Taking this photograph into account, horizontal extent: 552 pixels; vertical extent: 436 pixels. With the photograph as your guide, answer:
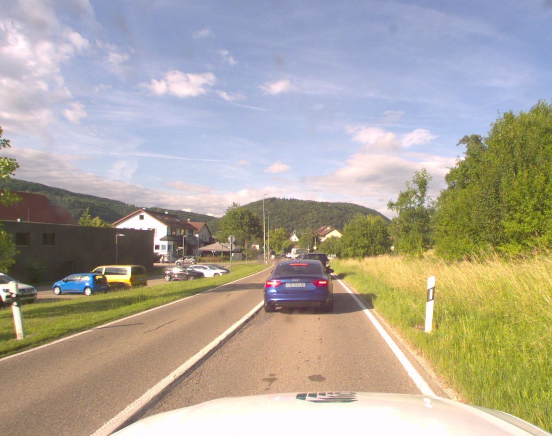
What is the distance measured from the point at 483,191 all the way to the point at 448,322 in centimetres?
889

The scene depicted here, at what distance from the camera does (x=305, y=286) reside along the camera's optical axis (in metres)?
8.84

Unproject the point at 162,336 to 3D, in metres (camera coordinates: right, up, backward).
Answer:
(-2.08, -2.21, -7.09)

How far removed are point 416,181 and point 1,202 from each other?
878 inches

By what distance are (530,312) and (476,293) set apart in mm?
2080

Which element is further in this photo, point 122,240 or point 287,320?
point 122,240

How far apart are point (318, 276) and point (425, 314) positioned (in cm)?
272

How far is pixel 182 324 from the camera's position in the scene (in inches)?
325

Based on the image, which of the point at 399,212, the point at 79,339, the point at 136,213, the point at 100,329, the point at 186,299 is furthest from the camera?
the point at 136,213

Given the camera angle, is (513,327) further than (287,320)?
No

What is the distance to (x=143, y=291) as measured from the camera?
66.2ft

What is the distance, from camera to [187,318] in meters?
8.84

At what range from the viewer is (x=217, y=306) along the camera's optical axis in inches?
435

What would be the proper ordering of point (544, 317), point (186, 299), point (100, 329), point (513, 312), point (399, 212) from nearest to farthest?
point (544, 317)
point (513, 312)
point (100, 329)
point (186, 299)
point (399, 212)

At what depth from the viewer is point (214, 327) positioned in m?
7.77

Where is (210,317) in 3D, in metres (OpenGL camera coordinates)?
(-1.55, -2.42, -9.14)

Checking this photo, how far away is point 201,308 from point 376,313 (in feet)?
16.1

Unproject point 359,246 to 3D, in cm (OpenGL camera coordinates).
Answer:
(1074, -359, -4546)

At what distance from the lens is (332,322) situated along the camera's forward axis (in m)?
7.88

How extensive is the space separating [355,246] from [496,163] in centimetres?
3330

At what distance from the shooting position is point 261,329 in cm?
742

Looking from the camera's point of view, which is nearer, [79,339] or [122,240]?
[79,339]

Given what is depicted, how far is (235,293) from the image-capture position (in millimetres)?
14539
